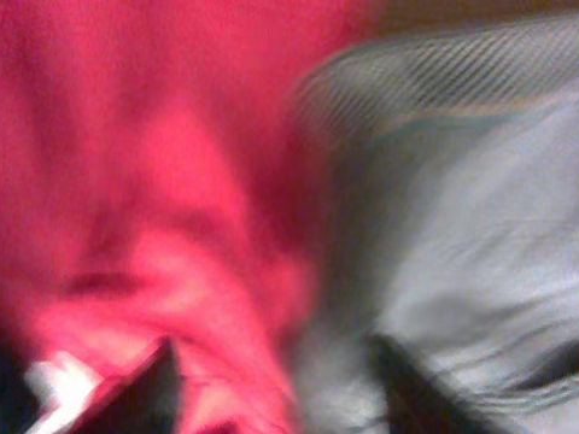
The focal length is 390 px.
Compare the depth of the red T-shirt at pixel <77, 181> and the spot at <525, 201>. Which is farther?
The spot at <525, 201>.
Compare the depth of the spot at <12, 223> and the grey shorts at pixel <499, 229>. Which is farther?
The grey shorts at pixel <499, 229>.
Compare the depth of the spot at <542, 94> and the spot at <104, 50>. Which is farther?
The spot at <542, 94>.
